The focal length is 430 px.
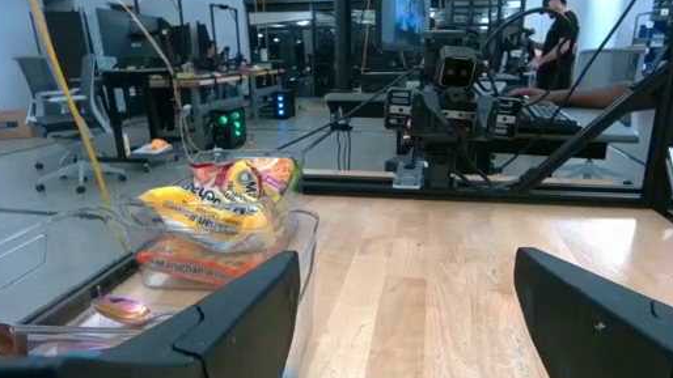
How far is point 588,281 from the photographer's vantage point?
7.9 cm

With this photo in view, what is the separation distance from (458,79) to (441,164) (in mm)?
206

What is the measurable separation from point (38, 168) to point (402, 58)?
4.329 m

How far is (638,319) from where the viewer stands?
0.208ft

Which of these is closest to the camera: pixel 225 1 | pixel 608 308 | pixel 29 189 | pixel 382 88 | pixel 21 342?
pixel 608 308

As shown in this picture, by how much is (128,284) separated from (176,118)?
442.8cm

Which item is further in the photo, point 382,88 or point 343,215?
point 382,88

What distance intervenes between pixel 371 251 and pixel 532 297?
468 mm

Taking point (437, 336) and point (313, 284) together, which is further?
point (313, 284)

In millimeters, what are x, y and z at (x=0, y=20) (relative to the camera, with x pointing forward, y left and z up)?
(5227, 3943, 1991)

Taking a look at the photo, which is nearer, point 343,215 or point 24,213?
point 343,215

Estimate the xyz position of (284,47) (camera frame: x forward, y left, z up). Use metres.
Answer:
(5.310, 0.631, 1.755)

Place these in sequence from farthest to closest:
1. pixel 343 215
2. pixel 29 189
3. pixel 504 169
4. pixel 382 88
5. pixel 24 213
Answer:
1. pixel 29 189
2. pixel 24 213
3. pixel 382 88
4. pixel 504 169
5. pixel 343 215

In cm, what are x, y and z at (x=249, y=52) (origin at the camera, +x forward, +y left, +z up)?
(537.3, 107.7, 170.2)

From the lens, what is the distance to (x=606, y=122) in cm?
65.2

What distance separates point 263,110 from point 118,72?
1958 mm

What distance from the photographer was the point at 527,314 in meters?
0.097

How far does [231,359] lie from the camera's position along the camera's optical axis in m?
0.068

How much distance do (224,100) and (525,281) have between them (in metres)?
5.249

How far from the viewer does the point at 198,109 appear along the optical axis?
4.585 meters

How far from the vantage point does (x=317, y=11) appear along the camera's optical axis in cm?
521.7

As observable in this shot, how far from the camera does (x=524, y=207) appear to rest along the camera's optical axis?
2.274 feet

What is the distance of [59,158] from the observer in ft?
14.983
